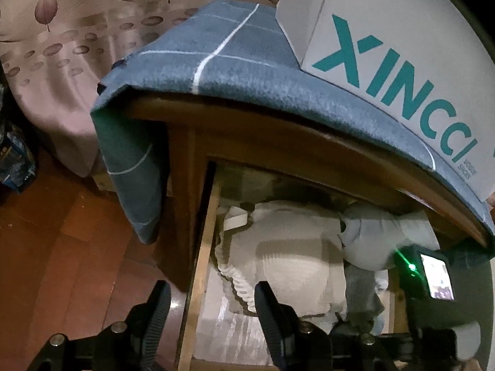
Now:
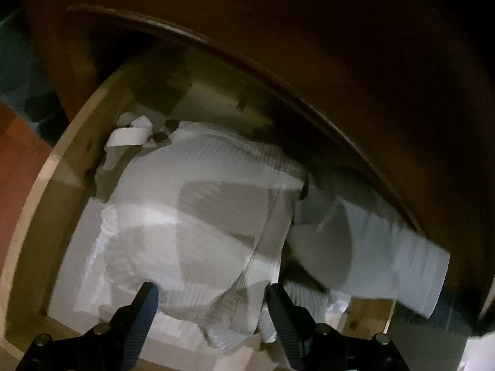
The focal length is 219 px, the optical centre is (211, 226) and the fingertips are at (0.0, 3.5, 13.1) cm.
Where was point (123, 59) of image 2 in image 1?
[213, 176]
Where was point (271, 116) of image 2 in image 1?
[302, 188]
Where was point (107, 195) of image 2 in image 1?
[226, 262]
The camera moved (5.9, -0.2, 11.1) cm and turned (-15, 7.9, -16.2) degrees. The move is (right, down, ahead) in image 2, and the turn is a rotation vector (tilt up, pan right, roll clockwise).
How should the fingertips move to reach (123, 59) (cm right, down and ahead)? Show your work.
In image 1: (213, 176)
Lens distortion: too large to triangulate
Depth ~ 11.6 cm
Right of the camera ~ -6.6 cm
Down from the camera ~ -12.4 cm
From the fingertips = (right, down, depth) - fingertips = (-6.6, -12.4, 11.6) - (0.0, 3.5, 13.1) = (-6.6, -15.9, -1.5) cm
Between the fingers? no
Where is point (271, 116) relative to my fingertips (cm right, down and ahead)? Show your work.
In image 1: (302, 188)
Lens distortion: too large to triangulate
Depth ~ 20.8 cm
Right of the camera ~ 6.4 cm
Down from the camera ~ -11.8 cm
From the fingertips = (right, down, depth) - fingertips = (6.4, -11.8, 20.8) - (0.0, 3.5, 13.1) = (6.4, -15.3, 7.7) cm
Between the fingers? no
